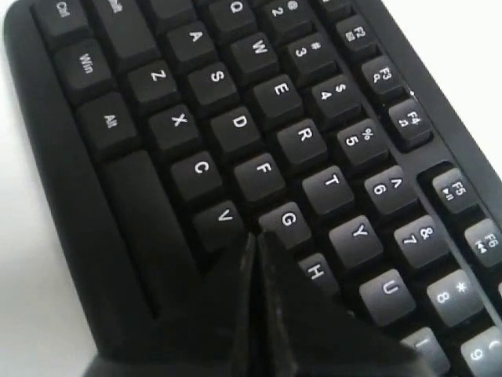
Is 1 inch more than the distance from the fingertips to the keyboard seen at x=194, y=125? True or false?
False.

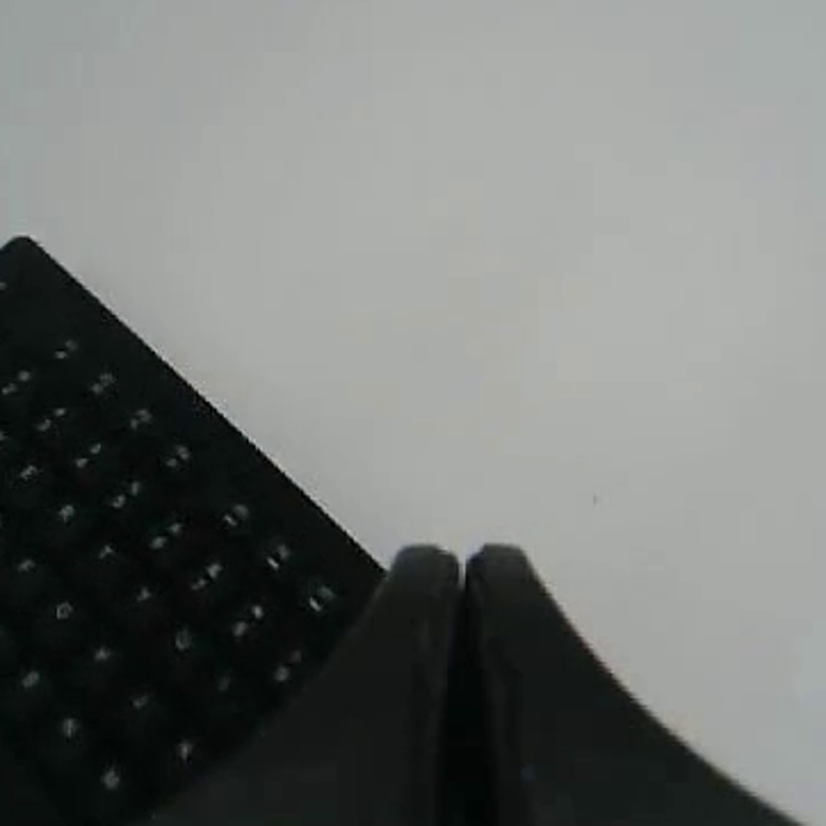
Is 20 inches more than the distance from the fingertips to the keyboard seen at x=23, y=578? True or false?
True.

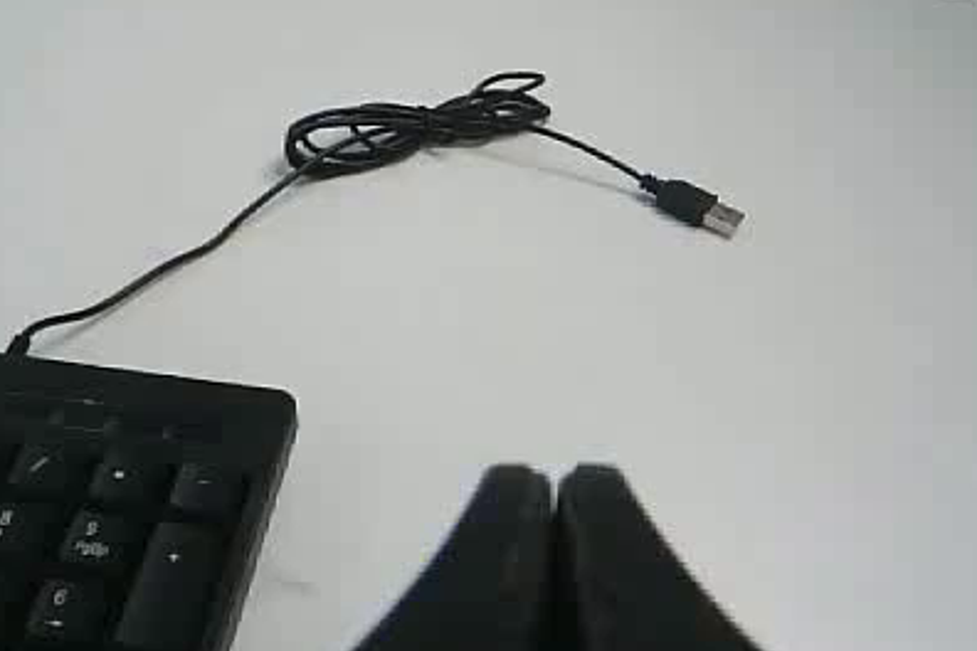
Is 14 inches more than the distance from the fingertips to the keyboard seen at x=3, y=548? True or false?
True.

